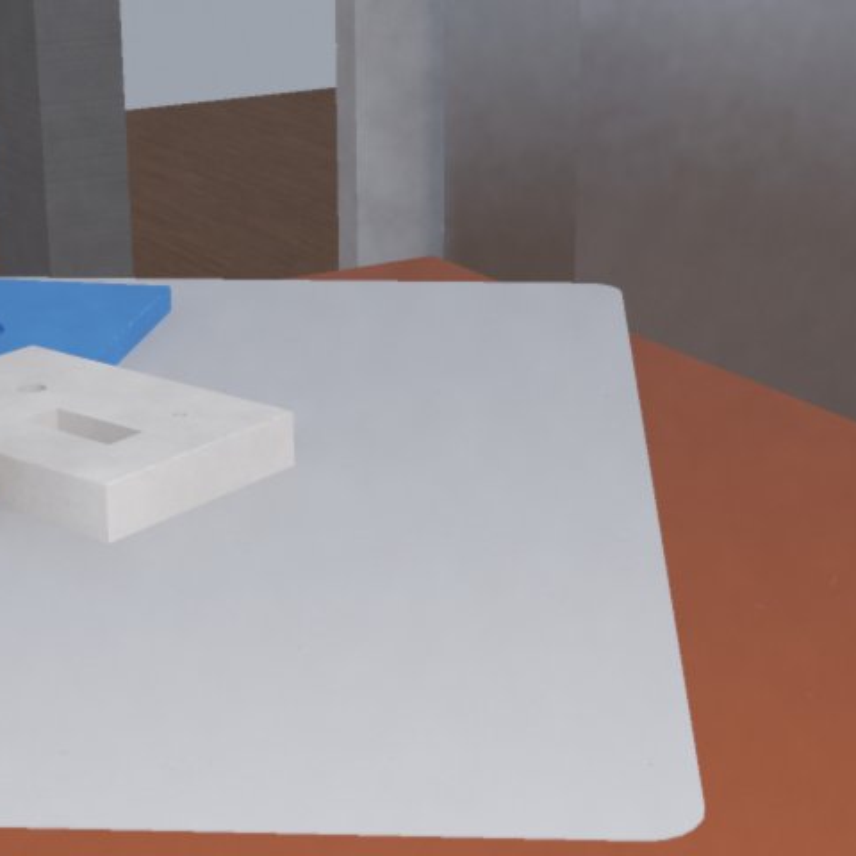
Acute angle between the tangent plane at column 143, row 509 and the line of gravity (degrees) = 0
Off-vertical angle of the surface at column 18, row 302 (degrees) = 90
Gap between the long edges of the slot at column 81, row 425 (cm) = 1.7
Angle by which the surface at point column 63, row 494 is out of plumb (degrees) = 0
